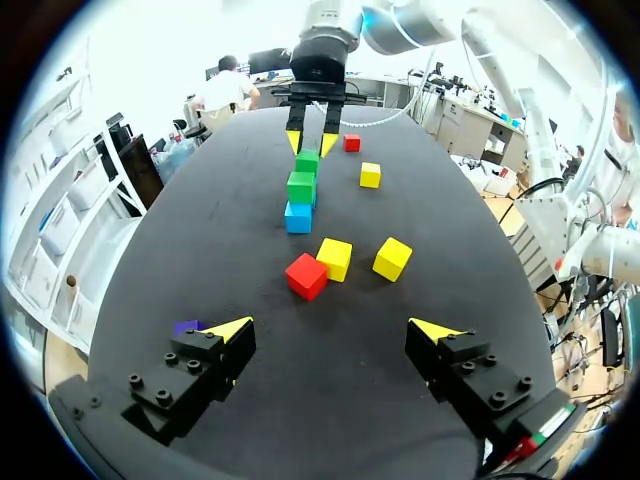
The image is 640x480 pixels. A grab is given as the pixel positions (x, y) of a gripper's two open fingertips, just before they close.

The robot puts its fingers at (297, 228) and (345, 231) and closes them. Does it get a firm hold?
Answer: No

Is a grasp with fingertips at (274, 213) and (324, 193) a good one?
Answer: Yes

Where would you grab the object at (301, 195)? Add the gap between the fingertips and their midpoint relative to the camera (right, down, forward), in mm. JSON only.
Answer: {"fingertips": [[280, 202], [321, 204]], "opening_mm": 53, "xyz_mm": [-36, -52, 262]}

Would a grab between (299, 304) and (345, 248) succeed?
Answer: Yes

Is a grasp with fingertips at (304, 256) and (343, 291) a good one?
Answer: Yes

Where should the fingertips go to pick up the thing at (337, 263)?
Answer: [[283, 282], [356, 261]]

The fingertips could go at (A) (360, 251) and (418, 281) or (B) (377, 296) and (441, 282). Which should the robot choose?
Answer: A

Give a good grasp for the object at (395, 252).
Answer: [[371, 253], [410, 275]]

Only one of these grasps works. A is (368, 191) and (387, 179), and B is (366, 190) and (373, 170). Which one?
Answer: B

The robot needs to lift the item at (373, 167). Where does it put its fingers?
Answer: [[354, 177], [384, 181]]

